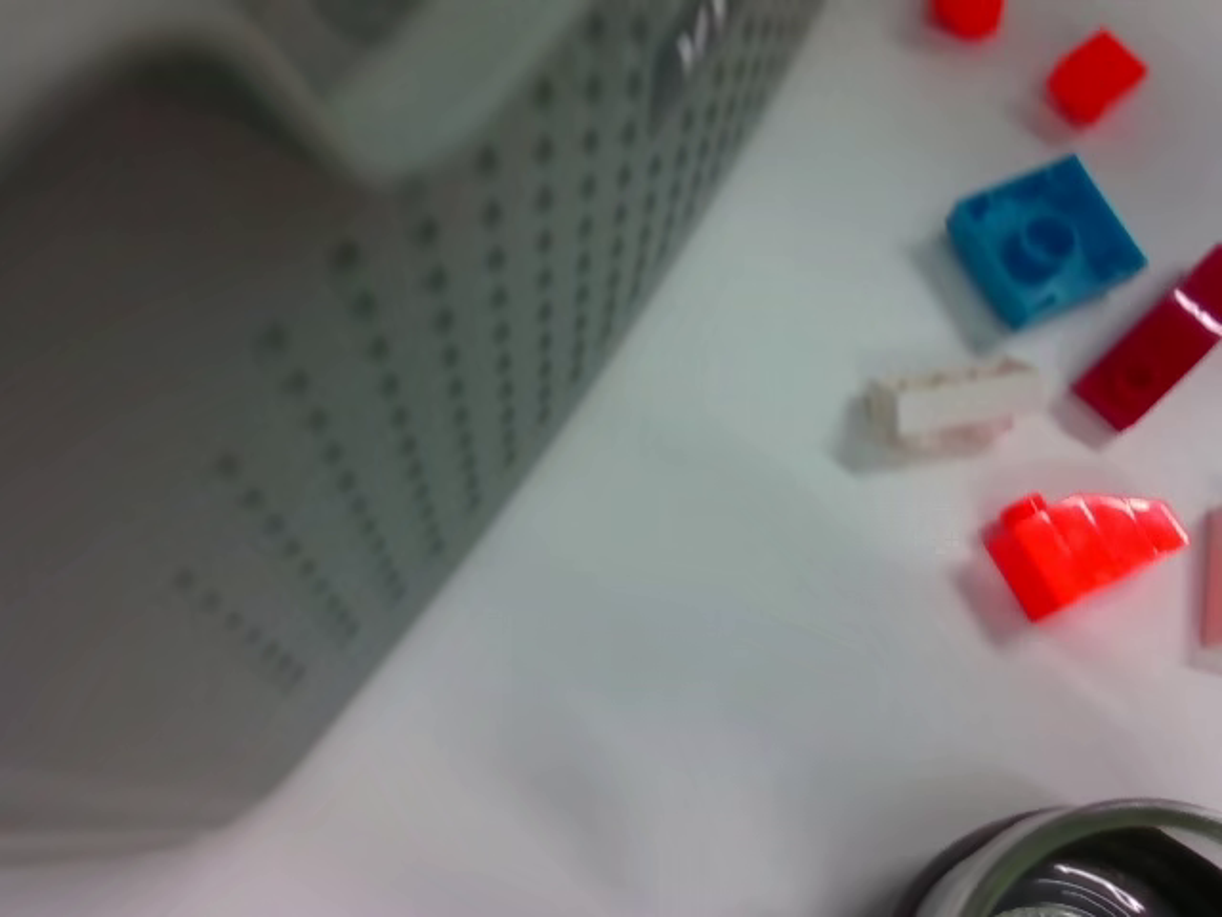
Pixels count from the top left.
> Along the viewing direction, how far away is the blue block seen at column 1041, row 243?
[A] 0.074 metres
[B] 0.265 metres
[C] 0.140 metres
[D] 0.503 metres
[B] 0.265 metres
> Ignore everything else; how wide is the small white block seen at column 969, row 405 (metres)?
0.016 metres.
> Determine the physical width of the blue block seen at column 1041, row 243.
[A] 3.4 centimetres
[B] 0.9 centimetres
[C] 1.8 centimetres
[A] 3.4 centimetres
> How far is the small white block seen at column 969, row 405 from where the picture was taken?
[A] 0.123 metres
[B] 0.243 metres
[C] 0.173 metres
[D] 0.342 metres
[B] 0.243 metres
